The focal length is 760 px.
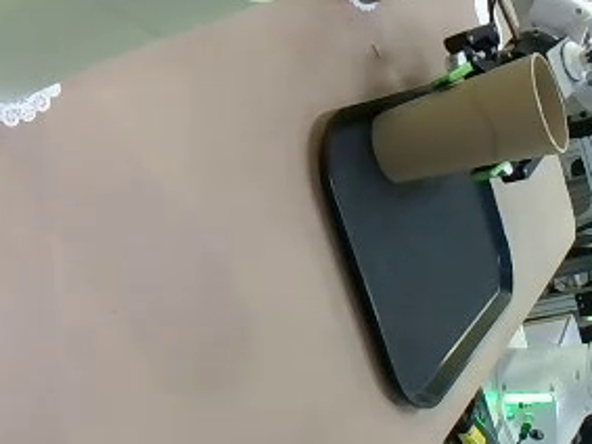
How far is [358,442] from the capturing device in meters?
0.547

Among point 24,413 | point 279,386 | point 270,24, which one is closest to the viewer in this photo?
point 24,413

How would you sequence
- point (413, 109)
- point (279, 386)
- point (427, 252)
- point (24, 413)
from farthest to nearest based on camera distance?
point (427, 252), point (413, 109), point (279, 386), point (24, 413)

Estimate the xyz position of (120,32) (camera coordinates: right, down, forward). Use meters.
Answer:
(-0.072, -0.074, 0.292)

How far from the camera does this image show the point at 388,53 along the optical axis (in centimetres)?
73.3

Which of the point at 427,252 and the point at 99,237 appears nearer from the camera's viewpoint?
the point at 99,237

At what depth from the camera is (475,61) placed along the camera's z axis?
0.658 meters

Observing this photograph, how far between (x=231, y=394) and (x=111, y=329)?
98 millimetres

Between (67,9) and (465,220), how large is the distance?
58.8 centimetres

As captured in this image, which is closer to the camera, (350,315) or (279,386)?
(279,386)

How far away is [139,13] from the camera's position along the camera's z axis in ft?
0.908

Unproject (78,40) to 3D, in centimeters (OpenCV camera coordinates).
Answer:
(-9.1, -7.3, 29.9)

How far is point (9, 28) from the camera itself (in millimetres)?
303

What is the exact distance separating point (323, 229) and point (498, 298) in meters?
0.330

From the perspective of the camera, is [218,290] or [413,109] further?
[413,109]

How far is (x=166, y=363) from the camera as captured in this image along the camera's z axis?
0.414m

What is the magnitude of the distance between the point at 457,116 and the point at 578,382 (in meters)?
0.646

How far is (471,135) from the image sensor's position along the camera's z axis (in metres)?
0.597

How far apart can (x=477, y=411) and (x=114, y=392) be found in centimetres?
73.4

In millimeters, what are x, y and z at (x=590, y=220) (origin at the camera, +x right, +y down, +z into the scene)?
(1021, -5, 2500)

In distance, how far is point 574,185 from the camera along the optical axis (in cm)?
267.9

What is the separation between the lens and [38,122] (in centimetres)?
37.4

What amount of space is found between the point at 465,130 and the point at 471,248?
230 mm
